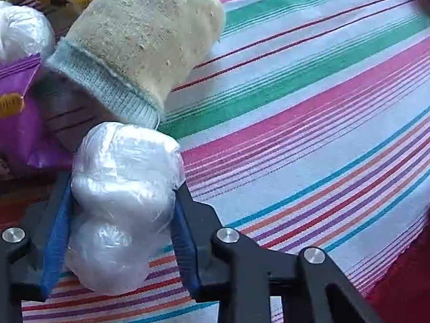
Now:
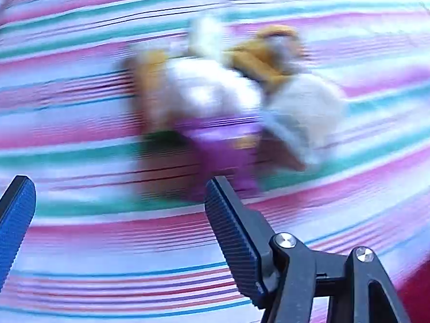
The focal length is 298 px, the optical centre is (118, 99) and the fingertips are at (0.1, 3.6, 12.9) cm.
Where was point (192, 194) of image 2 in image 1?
out of view
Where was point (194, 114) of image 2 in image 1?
out of view
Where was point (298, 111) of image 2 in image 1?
[98, 36]
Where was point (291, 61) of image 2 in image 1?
out of view
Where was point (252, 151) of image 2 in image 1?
[42, 112]
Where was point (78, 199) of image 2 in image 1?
out of view
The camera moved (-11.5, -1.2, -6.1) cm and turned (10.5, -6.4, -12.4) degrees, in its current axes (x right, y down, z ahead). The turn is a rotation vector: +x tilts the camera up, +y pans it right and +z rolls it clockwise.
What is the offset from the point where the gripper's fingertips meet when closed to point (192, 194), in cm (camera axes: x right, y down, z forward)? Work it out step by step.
In image 1: out of view, so can't triangulate
Depth ≈ 20.5 cm
Right of the camera ≈ 5.4 cm
Down from the camera ≈ 6.9 cm
Offset = (right, down, depth) - fingertips = (5.4, 6.9, 20.5) - (0.1, 3.6, 12.9) = (5.3, 3.3, 7.6) cm
Between the fingers? no
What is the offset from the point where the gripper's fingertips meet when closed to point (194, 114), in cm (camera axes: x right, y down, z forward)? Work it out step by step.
In image 1: out of view, so can't triangulate
Depth ≈ 18.8 cm
Right of the camera = (x - centre x) × depth / focal length = (194 - 118) × 18.8 / 298 = 4.8 cm
Down from the camera = (y - centre y) × depth / focal length = (114 - 99) × 18.8 / 298 = 0.9 cm
Offset = (right, down, depth) - fingertips = (4.8, 0.9, 18.8) - (0.1, 3.6, 12.9) = (4.7, -2.7, 5.9) cm
Between the fingers? no
